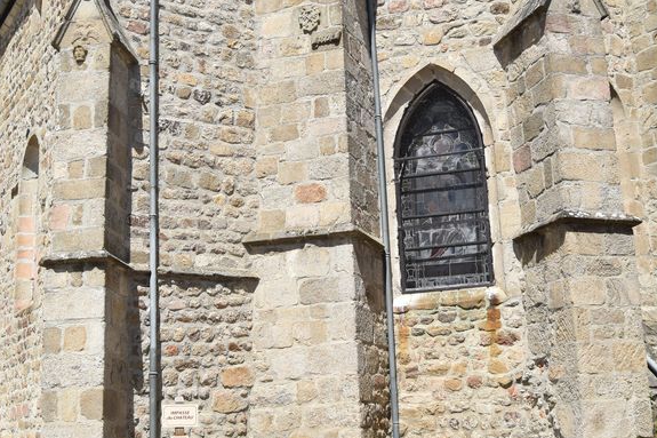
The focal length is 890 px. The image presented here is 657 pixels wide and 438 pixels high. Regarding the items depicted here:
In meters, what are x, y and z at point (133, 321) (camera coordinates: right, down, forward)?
(-2.01, 1.06, 9.20)

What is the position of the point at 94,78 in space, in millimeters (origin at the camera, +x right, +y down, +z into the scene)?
(-2450, -1471, 9355)

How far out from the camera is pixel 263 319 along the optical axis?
32.2 feet

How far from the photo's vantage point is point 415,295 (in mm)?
10474

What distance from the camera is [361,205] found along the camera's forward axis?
10.0 metres

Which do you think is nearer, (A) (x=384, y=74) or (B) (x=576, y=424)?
(B) (x=576, y=424)

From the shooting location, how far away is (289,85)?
10.4 meters

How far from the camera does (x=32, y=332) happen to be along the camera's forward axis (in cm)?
1065

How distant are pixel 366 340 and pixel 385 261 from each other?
116 cm

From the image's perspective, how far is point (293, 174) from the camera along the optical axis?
10.1 metres

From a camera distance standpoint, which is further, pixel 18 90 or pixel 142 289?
pixel 18 90

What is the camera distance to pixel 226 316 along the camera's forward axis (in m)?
9.73

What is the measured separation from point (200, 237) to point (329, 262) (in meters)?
1.45

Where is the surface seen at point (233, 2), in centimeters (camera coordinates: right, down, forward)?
(-114, -259, 1071)

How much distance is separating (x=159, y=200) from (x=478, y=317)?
12.5ft

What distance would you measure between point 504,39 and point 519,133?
1.15 meters

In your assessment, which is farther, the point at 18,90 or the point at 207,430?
the point at 18,90

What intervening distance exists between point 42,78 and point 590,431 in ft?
25.6

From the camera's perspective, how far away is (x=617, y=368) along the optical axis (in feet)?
29.5

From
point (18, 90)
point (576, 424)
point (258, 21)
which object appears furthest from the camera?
point (18, 90)

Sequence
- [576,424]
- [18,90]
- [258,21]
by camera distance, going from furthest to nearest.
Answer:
[18,90] > [258,21] > [576,424]

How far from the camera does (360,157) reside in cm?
1024

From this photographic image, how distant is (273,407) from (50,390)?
2301mm
